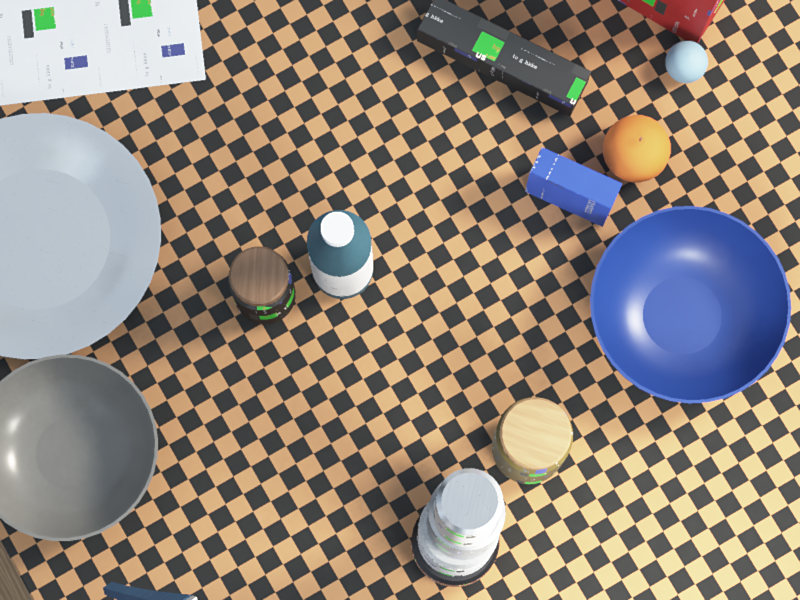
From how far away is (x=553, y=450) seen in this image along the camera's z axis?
6.303 ft

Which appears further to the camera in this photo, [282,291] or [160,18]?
[160,18]

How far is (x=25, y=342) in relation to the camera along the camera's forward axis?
80.54 inches

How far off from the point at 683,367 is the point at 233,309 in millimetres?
452

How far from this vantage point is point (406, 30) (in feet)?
6.970

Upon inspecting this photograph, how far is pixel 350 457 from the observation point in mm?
2040

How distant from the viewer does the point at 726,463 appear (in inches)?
80.27

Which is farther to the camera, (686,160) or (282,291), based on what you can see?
(686,160)

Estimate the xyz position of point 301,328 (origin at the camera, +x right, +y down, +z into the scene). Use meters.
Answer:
(-0.098, 0.028, 2.065)

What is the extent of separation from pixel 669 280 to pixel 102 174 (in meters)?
0.580

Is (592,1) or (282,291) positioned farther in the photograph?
(592,1)

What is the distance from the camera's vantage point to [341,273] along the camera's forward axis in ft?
6.390

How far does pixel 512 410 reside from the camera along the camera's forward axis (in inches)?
75.92

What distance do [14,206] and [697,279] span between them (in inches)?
27.19

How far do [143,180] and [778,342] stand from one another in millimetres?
648

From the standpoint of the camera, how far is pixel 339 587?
2.016 m

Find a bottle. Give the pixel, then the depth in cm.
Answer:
[340,254], 192.1 cm

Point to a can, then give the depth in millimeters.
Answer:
(467, 507), 1630 millimeters

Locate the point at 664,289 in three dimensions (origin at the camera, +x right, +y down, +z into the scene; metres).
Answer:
(0.265, -0.010, 2.068)
